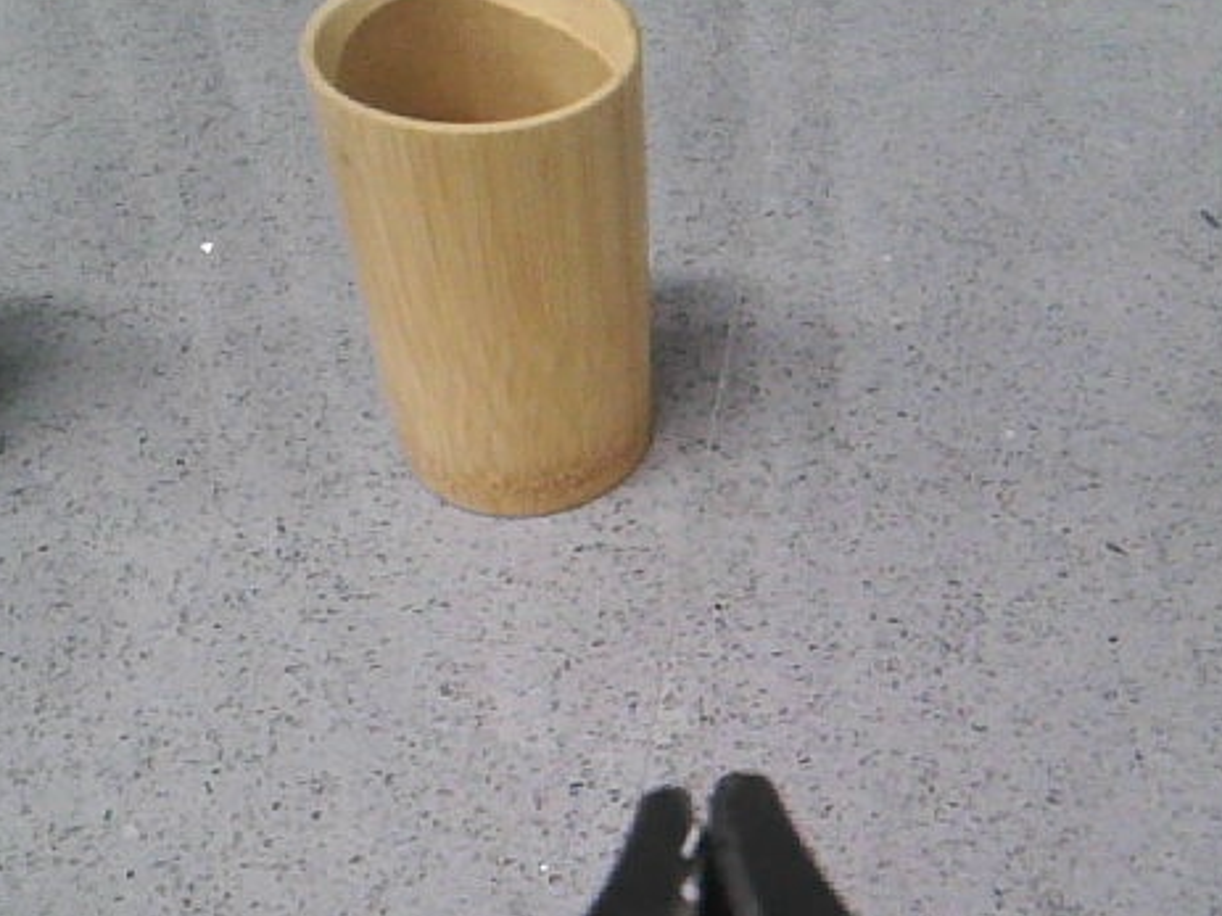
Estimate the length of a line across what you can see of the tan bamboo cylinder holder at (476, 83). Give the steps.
Actual span ≈ 7.4 cm
Opposite edges: (356, 270), (645, 197)
Apparent span = √((645 − 356)² + (270 − 197)²) = 298 px
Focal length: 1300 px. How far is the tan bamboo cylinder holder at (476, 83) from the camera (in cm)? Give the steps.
Distance from the camera = focal length × actual span / apparent span = 1300 × 7.4 / 298 = 32.3 cm
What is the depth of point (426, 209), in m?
0.296
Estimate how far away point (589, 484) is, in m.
0.378
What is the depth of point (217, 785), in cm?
32.1
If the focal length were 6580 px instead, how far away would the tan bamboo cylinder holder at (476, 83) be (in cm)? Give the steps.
Distance from the camera = focal length × actual span / apparent span = 6580 × 7.4 / 298 = 163.4 cm
